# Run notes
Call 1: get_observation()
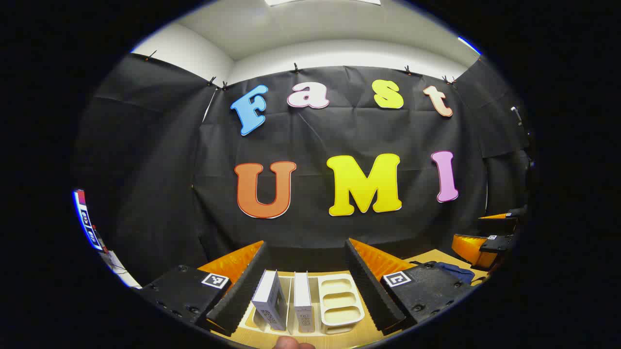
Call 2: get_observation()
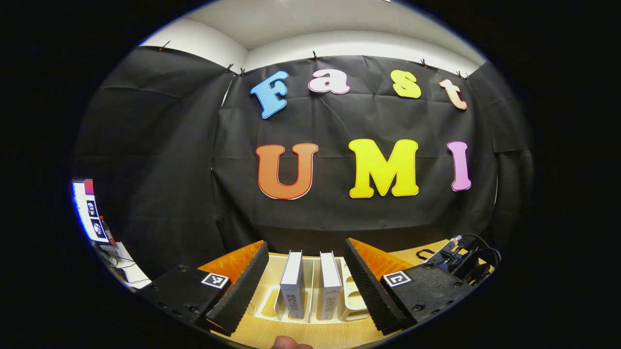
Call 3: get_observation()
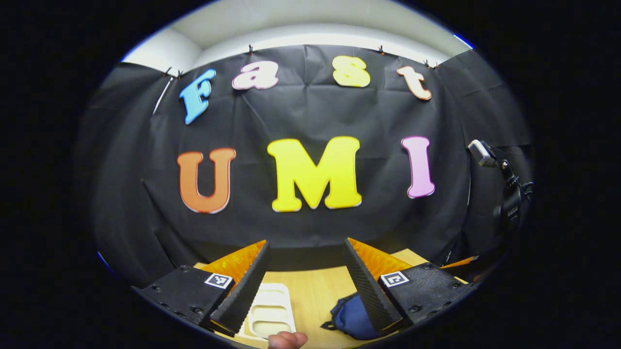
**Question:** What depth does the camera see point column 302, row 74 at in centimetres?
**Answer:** 58.3

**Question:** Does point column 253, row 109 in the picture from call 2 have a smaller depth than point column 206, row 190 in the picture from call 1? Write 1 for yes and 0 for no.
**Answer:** 0

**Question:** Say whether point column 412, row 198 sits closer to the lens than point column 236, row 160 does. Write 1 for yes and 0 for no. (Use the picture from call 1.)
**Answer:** 1

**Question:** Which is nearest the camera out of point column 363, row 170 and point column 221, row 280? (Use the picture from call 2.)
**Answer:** point column 221, row 280

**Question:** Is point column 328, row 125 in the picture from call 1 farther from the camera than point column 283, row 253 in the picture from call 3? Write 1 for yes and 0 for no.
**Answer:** 1

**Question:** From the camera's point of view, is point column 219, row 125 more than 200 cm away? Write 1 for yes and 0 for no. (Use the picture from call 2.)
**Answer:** 0

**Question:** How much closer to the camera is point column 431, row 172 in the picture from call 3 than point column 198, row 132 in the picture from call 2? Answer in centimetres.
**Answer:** 12.1

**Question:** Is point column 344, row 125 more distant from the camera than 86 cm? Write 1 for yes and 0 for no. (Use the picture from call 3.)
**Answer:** 0

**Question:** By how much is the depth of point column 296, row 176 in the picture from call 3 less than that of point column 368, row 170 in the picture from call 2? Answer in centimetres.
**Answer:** 9.1

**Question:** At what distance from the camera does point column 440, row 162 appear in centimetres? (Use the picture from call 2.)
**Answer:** 56.2

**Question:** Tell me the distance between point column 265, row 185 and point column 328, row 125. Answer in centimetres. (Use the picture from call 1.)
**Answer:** 45.5

